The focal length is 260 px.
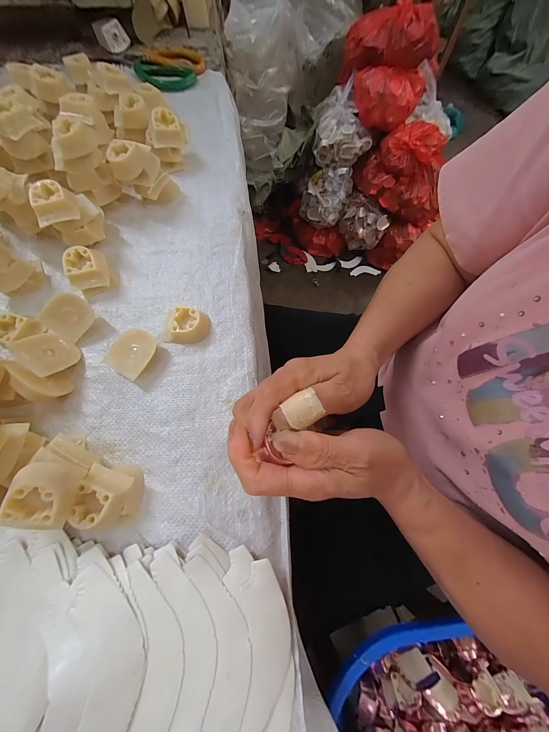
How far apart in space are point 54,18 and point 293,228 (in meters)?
0.871

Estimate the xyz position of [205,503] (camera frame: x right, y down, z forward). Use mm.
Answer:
(-60, 118, 227)

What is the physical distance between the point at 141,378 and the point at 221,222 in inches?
8.37

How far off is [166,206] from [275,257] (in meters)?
0.890

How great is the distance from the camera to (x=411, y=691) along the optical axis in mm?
311

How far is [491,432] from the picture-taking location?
0.189 meters

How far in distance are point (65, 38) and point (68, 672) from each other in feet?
2.729

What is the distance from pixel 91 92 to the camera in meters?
0.335

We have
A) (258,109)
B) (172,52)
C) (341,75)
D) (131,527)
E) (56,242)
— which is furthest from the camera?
(341,75)

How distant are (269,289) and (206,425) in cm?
96.2

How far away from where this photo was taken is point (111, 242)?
0.313m

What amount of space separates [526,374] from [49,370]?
14.84 inches

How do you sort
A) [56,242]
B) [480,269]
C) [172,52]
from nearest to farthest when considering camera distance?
[480,269] → [56,242] → [172,52]

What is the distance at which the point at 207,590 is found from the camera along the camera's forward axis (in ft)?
0.658

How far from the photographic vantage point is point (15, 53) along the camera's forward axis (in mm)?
461

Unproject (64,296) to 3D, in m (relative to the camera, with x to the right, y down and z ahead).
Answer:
(-0.203, -0.067, 0.255)

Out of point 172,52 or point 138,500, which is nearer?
point 138,500

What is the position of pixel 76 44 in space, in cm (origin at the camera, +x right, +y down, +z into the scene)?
(-32.9, -53.4, 43.7)

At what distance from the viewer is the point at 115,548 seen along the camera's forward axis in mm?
217

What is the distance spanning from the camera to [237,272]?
307 millimetres

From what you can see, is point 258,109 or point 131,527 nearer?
point 131,527

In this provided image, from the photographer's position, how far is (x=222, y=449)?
24.2cm

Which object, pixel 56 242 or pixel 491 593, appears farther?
pixel 56 242
